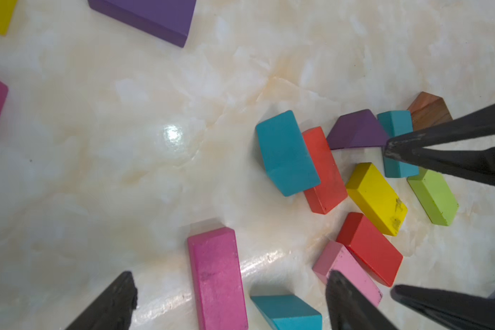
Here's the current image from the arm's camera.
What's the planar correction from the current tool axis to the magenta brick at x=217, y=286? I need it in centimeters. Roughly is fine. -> left by 1 centimeter and down by 5 centimeters
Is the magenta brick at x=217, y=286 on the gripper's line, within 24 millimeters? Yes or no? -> no
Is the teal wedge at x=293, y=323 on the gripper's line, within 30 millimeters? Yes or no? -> no
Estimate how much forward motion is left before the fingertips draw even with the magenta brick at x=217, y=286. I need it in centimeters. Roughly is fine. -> 3 centimeters
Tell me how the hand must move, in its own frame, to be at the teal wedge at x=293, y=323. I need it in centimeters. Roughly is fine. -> right by 4 centimeters, then down by 7 centimeters, then forward by 2 centimeters
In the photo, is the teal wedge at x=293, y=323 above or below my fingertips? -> below
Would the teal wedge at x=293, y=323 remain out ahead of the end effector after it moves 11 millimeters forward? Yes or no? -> yes
